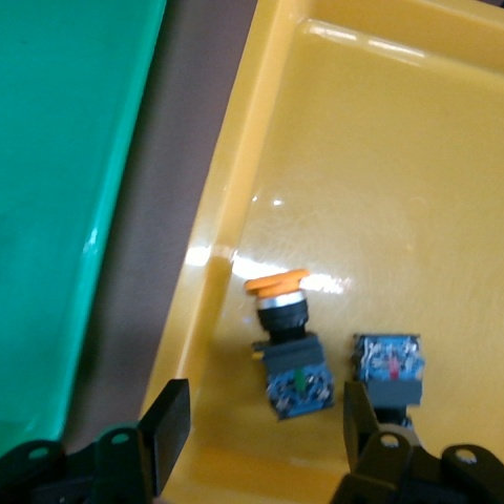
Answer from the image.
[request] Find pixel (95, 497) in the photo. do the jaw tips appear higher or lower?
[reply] higher
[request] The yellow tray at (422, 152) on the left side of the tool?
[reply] nope
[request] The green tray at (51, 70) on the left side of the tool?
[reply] yep
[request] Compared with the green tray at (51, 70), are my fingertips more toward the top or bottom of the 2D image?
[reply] bottom
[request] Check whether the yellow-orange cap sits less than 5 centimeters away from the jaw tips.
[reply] nope
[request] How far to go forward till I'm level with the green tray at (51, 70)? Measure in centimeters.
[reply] about 11.1 centimeters
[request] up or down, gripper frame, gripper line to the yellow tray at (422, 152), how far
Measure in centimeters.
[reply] up 11.5 centimeters
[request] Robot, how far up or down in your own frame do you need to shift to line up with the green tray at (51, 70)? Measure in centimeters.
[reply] up 16.4 centimeters
